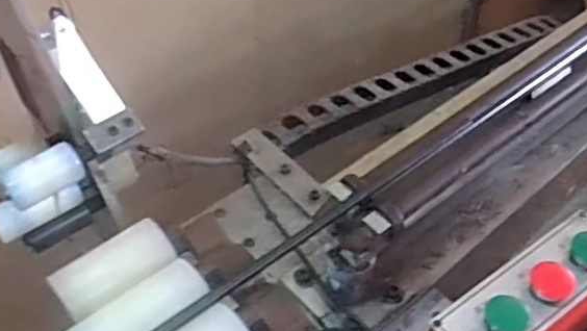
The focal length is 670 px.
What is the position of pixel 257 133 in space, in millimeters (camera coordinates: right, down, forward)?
(-47, -42, 899)

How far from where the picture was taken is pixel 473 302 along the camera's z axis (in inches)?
24.51

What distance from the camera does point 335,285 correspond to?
70.4cm

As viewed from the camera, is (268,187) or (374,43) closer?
(268,187)

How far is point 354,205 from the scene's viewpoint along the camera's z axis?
25.44 inches

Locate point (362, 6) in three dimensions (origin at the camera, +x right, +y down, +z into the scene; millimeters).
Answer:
(164, -372, 1597)

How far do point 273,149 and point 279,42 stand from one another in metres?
0.666

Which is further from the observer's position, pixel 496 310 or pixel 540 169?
pixel 540 169

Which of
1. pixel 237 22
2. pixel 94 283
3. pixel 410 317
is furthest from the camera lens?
pixel 237 22

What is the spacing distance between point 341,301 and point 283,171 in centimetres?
20.8

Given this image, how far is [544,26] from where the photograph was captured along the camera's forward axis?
129.4cm

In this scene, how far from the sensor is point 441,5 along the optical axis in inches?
70.38

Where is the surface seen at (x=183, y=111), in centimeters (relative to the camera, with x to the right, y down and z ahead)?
(-22.7, -11.0, 140.3)

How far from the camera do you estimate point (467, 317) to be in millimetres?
614

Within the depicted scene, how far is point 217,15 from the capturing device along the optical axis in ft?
4.428

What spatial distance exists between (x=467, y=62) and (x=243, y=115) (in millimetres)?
594

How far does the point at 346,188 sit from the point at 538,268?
201 mm

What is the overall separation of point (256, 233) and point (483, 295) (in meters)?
0.286

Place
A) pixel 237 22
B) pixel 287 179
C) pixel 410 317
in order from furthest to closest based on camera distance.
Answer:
1. pixel 237 22
2. pixel 287 179
3. pixel 410 317

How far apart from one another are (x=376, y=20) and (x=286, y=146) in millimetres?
838

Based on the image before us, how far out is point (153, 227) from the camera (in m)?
0.612

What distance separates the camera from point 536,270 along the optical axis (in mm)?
642

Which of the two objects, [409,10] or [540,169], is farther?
[409,10]
